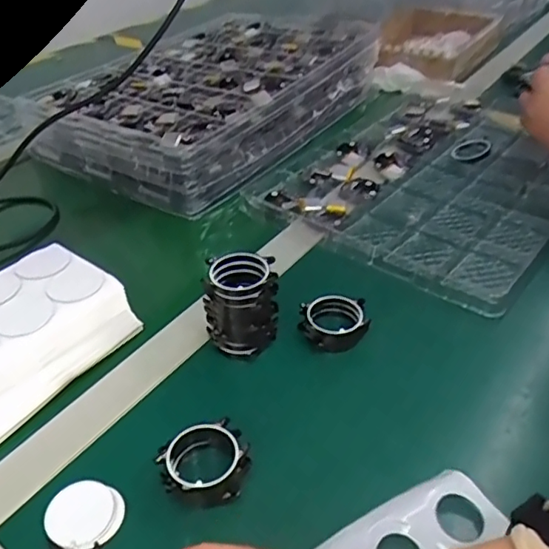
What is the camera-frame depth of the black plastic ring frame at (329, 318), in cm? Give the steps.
Edges: (298, 324), (370, 324)
Actual size across the view ~ 6.0 cm
Size in pixels = 370 - 298 = 72 px
Focal length ~ 570 px
Distance from the camera = focal length * actual size / size in pixels = 570 * 6.0 / 72 = 47.5 cm
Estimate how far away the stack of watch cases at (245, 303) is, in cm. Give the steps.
Edges: (240, 251), (240, 356)
Actual size across the view ~ 8.3 cm
Size in pixels = 356 - 251 = 105 px
Distance from the camera = focal length * actual size / size in pixels = 570 * 8.3 / 105 = 45.1 cm
